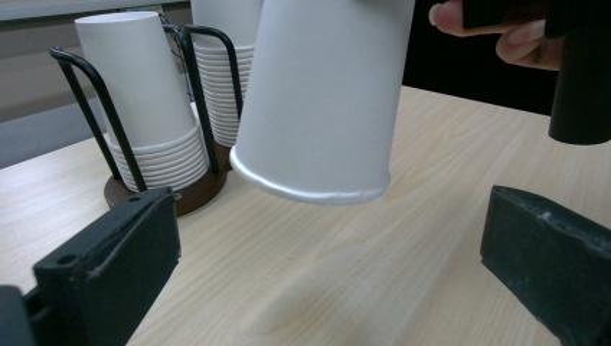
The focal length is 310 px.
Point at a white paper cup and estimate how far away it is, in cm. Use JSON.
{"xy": [310, 153], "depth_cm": 11.6}
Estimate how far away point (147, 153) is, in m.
0.241
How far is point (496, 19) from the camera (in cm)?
14.9
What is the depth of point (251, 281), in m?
0.202
